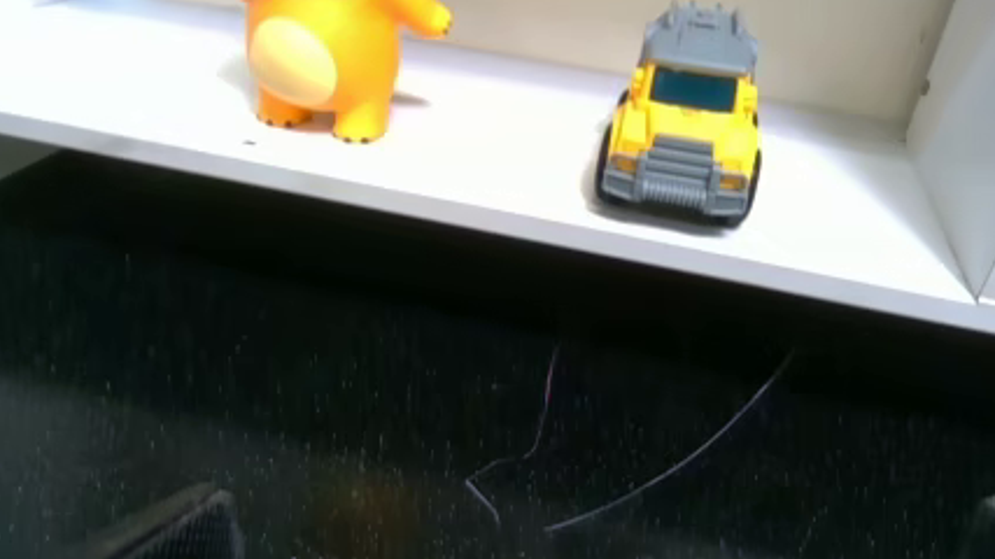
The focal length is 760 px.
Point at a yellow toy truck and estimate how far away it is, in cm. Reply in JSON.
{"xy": [681, 147], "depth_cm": 28.1}
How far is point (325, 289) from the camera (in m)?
0.407
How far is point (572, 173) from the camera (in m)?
0.338
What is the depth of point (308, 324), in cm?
38.3
